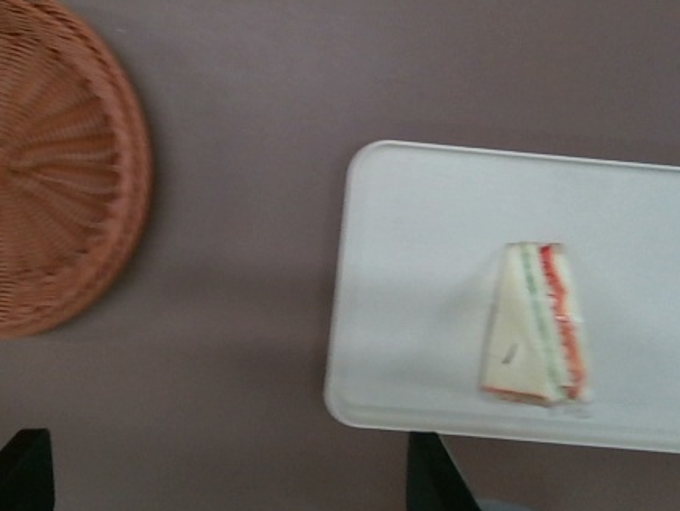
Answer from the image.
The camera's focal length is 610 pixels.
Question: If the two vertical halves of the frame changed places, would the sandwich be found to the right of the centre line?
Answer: No

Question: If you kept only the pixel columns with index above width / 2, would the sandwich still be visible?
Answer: Yes

